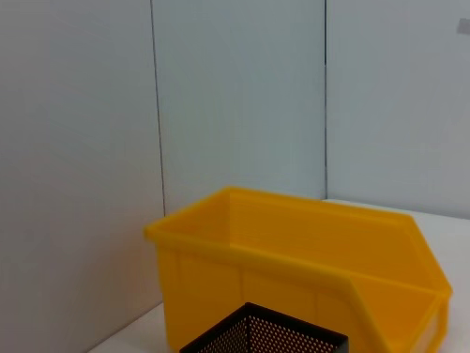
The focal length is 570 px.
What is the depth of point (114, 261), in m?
0.544
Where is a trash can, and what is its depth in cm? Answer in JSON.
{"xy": [292, 269], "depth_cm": 40.9}
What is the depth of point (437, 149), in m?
0.796
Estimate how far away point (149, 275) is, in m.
0.589
